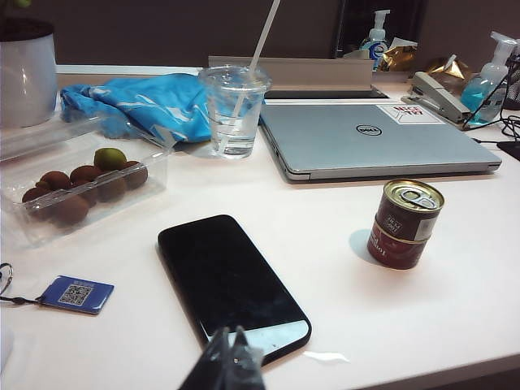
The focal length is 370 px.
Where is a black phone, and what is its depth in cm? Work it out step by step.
Location: (231, 284)
Edge pixels: (189, 320), (268, 263)
Span in pixels = √((268 − 189)² + (320 − 263)²) = 97 px
Physical span ≈ 8.4 cm
Distance = focal length × physical span ÷ span in pixels = 370 × 8.4 ÷ 97 = 32.0 cm
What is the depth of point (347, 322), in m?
0.306
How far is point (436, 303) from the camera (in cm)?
33.2
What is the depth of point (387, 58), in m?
0.940
